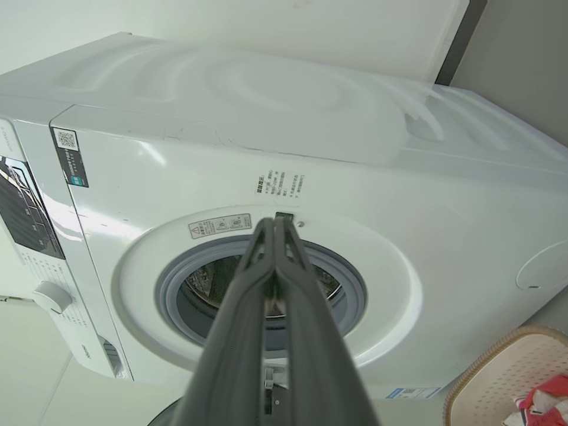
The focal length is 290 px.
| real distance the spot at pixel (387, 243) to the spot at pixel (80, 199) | 14.2 inches |
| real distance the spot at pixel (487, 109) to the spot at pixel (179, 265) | 26.3 inches |
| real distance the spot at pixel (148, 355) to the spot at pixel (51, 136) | 17.6 inches |
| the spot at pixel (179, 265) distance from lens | 15.9 inches |
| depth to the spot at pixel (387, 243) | 14.5 inches |
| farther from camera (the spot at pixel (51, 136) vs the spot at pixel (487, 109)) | the spot at pixel (487, 109) |
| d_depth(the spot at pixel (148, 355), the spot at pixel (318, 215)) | 7.4 inches |
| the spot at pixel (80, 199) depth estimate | 12.2 inches |
